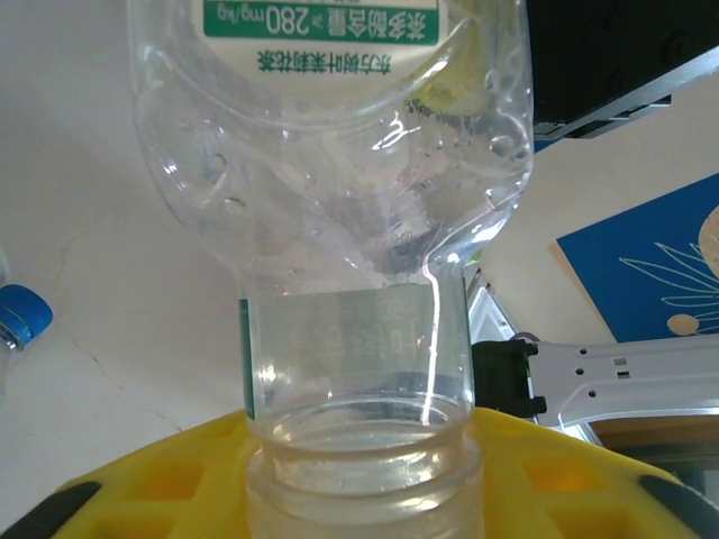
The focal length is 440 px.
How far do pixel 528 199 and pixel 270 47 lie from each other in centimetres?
61.3

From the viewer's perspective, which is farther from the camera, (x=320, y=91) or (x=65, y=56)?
(x=65, y=56)

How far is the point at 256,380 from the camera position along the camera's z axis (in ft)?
0.237

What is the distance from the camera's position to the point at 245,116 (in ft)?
0.220

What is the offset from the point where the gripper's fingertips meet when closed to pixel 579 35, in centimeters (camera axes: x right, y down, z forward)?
(5.2, -9.2, 1.3)

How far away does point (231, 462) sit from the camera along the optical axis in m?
0.069

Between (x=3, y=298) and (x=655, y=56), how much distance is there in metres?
0.284

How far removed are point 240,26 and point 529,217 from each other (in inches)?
24.72

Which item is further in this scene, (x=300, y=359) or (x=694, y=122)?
(x=694, y=122)

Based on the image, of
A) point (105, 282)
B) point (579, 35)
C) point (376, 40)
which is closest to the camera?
point (376, 40)

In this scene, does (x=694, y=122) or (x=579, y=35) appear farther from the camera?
(x=694, y=122)

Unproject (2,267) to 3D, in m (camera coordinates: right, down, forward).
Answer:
(-0.213, -0.001, 0.261)

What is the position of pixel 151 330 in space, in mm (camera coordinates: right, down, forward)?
(-147, 44, 310)

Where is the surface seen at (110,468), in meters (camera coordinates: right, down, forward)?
(-0.039, 0.031, 0.068)

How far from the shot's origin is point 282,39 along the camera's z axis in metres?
0.063

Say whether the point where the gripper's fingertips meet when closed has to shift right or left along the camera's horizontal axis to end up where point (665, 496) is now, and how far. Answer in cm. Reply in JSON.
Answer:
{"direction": "right", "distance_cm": 3.9}

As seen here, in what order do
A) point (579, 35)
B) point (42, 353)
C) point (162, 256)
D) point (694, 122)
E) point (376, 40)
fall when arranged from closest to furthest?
point (376, 40), point (579, 35), point (42, 353), point (162, 256), point (694, 122)

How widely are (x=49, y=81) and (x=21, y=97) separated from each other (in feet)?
0.088

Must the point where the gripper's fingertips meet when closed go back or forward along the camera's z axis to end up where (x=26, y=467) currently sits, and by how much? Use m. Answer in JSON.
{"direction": "forward", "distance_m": 0.144}

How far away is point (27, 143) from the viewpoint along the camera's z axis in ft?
0.970

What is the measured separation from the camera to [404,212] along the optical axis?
7.1 cm

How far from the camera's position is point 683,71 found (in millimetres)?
90

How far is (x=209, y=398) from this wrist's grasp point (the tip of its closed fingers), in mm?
261

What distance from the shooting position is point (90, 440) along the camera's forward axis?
0.262m

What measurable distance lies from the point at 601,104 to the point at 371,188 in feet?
0.245

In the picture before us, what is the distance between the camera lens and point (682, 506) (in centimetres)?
5.6

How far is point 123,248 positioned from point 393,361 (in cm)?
30.4
